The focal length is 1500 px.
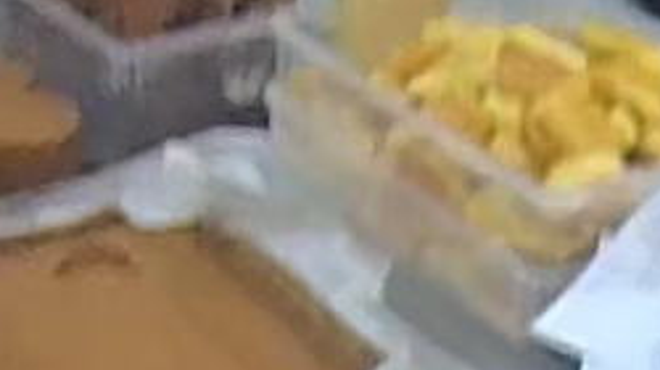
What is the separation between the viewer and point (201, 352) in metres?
1.054

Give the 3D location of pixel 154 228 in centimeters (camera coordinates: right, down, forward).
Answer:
(-13.7, 3.4, 116.6)

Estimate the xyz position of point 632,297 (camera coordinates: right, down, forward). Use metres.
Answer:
(0.188, 0.070, 0.936)

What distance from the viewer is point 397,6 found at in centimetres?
126.4

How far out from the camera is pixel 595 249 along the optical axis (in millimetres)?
972

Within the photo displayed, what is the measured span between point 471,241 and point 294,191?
199 millimetres

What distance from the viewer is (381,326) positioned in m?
1.093

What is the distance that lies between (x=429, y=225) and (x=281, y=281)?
122 mm

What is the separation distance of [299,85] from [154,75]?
0.155 metres

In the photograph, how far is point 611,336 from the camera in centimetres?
89.4

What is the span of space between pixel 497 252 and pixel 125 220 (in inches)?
12.39

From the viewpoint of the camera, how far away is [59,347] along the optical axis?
1.043 meters

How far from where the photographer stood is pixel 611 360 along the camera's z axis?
876 mm

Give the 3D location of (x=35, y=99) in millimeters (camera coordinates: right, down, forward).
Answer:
(-251, -73, 1278)

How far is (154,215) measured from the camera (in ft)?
3.881

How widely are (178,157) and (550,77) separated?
0.311 metres

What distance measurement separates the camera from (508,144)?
3.429ft

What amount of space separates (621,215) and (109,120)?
49.3 centimetres
